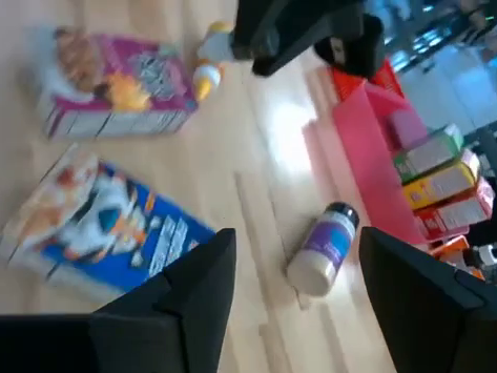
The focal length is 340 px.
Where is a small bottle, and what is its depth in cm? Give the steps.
Position in the image: (313, 267)
Endpoints: (306, 239), (343, 258)
Size in pixels = √((343 - 306)² + (258 - 239)²) = 42 px
Physical size ≈ 4.3 cm
Distance from the camera = focal length × physical size / size in pixels = 340 × 4.3 / 42 = 34.8 cm
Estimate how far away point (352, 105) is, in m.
0.522
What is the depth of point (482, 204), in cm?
48.2
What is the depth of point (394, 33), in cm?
329.1
